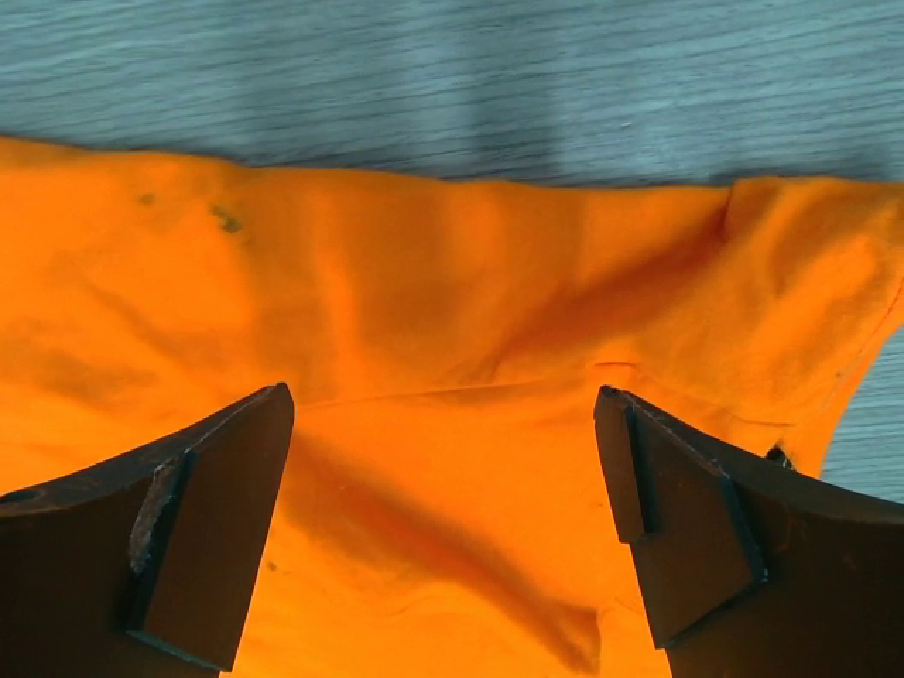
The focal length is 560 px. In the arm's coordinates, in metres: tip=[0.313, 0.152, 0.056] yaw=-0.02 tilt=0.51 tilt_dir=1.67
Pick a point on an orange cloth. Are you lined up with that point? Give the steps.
Orange cloth: at (444, 324)
Spot straight below the gripper: (453, 351)
Offset right in the picture ≈ -0.003 m
Offset up in the picture ≈ 0.010 m
Picture right, in the arm's axes = (cos(yaw), sin(yaw)) = (cos(-0.02), sin(-0.02)) = (1.000, -0.020)
Picture up, in the arm's axes = (-sin(yaw), cos(yaw)) = (0.020, 1.000)
Move = offset right · picture right + offset up · picture up = -0.003 · (1.000, -0.020) + 0.010 · (0.020, 1.000) = (-0.003, 0.010) m
Target = tip + move = (0.313, 0.152) + (-0.003, 0.010) = (0.310, 0.162) m
Length of the move = √((-0.003)² + 0.010²) = 0.010 m
Lined up (within 0.02 m)? 0.010 < 0.02, so yes
